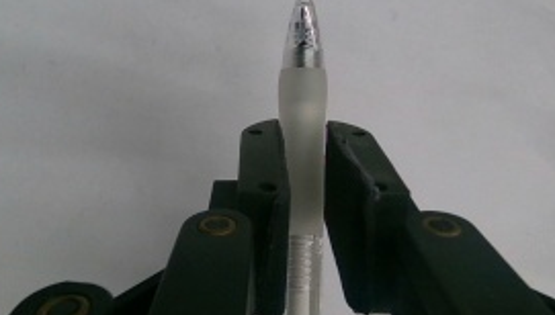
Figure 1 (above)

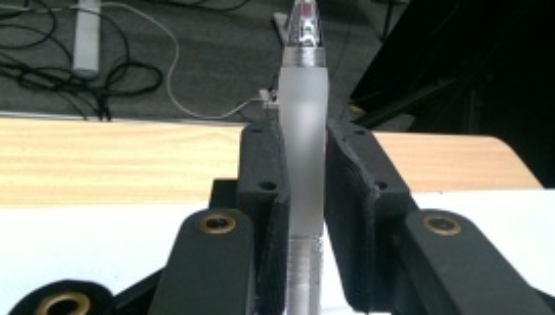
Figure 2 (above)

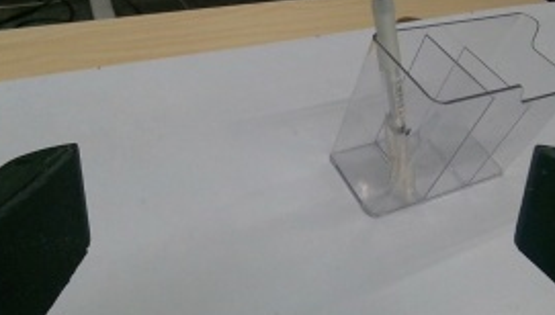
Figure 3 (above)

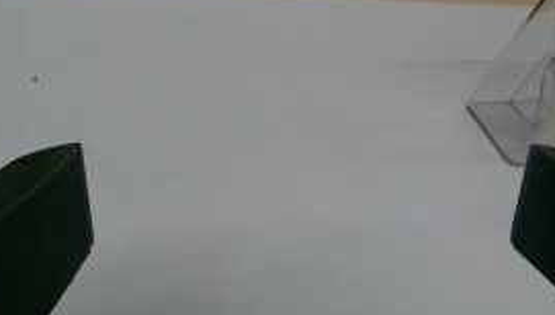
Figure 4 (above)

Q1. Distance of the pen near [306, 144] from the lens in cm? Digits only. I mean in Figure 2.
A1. 9.7

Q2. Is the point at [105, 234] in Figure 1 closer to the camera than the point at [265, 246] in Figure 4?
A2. yes

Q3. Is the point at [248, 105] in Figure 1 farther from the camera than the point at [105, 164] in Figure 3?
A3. no

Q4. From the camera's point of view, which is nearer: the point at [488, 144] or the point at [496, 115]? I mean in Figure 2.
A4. point at [488, 144]

